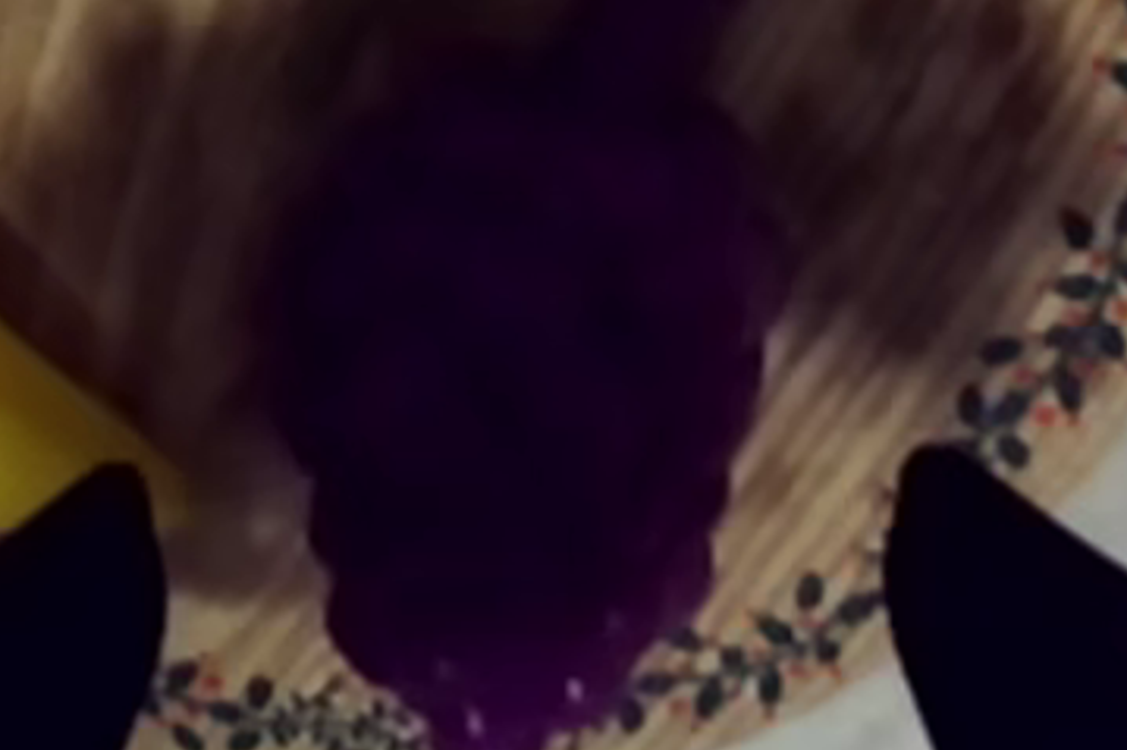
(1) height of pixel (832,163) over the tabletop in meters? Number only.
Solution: 0.000
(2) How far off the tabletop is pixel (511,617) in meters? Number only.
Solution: 0.044
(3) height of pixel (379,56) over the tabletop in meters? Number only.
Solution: 0.000
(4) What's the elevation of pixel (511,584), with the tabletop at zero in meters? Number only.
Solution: 0.044
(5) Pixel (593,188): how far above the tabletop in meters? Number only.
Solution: 0.040
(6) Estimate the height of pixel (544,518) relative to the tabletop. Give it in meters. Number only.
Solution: 0.044
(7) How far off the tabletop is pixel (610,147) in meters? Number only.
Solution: 0.038
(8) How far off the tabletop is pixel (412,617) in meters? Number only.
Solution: 0.042
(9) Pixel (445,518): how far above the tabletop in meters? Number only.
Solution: 0.043
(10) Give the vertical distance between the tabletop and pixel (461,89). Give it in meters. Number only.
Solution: 0.031
